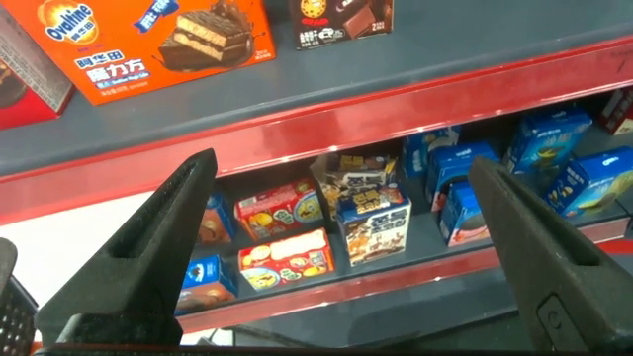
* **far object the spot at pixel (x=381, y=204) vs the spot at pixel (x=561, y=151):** The spot at pixel (x=561, y=151).
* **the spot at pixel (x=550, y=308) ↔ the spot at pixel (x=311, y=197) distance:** 54 centimeters.
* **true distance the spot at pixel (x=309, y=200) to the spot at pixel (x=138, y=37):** 40 centimeters.
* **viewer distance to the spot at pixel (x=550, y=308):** 8 centimeters.
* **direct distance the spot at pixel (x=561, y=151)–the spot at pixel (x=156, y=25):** 70 centimeters.
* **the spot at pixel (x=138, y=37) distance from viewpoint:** 30 centimeters.
